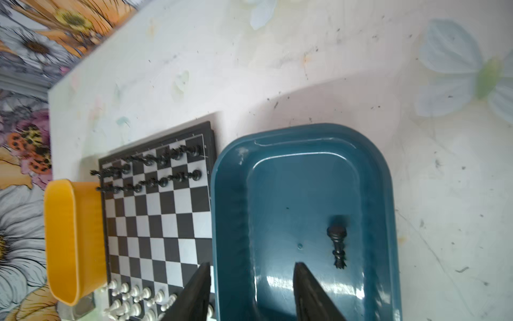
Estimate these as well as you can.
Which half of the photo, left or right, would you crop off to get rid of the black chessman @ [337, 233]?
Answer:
right
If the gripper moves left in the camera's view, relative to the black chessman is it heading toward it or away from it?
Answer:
away from it
